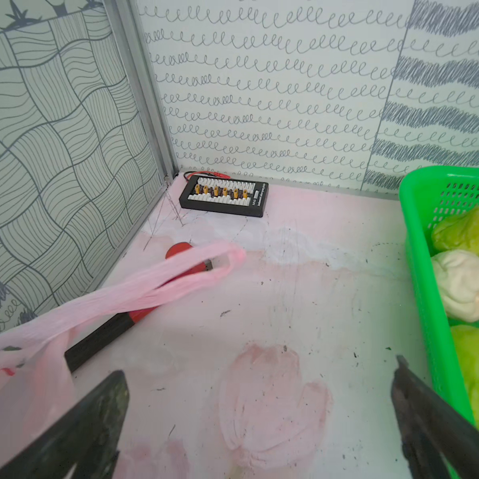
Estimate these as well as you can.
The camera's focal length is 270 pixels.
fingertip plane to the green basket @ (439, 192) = 27.9 cm.
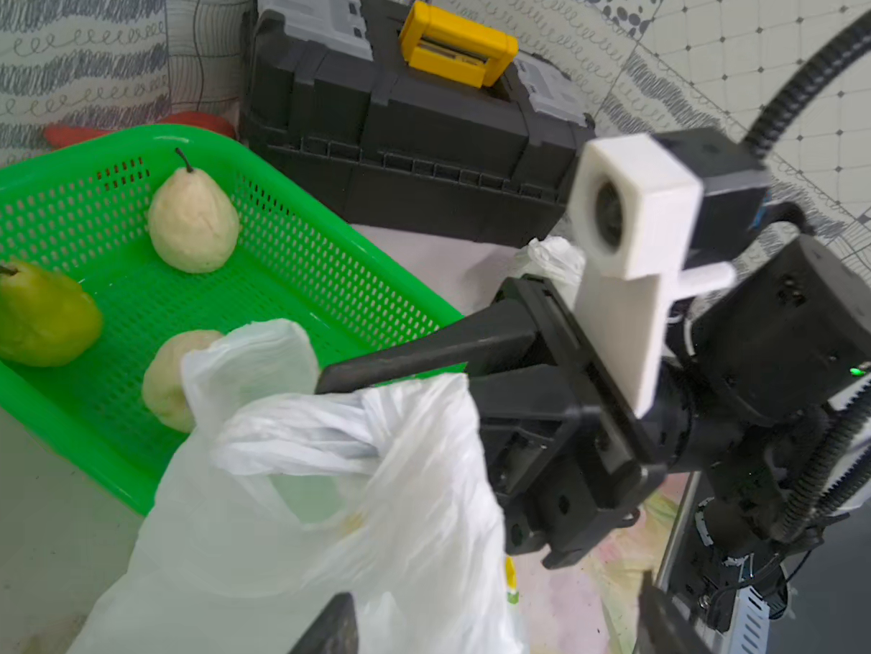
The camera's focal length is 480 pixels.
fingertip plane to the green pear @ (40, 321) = 24.2 cm.
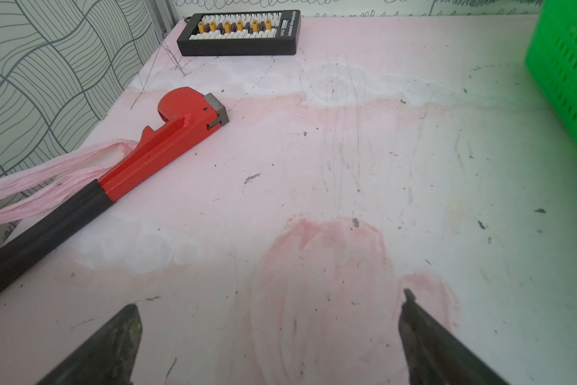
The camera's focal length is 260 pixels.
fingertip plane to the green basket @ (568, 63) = 13.9 cm.
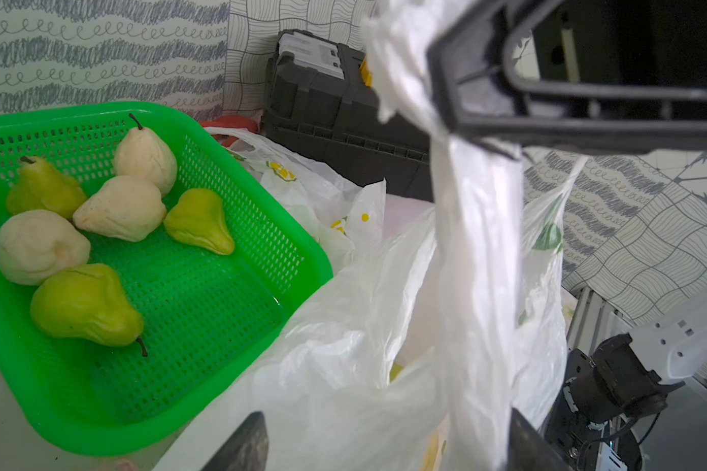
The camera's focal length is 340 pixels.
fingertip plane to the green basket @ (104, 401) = 15.6 cm.
